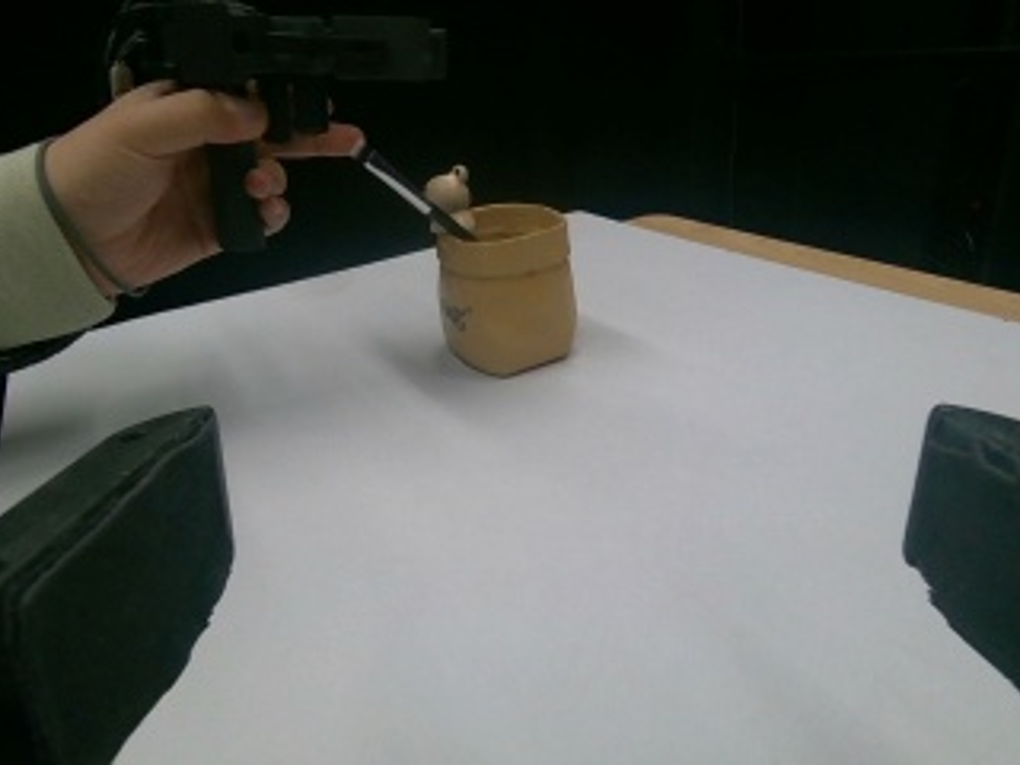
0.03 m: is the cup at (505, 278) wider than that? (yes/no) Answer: yes
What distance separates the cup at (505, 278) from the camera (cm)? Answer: 35.6
